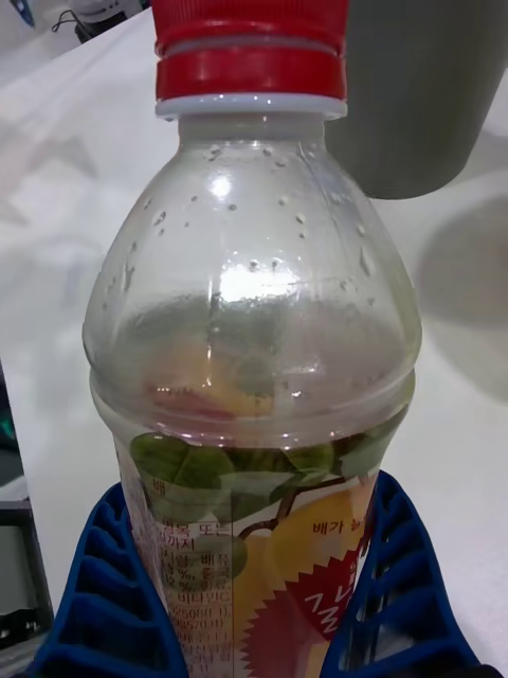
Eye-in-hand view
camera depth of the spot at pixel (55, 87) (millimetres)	697
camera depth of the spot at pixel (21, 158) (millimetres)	621
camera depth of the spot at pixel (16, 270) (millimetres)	509
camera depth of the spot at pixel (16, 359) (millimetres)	445
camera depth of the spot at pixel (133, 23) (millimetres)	738
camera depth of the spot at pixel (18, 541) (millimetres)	509
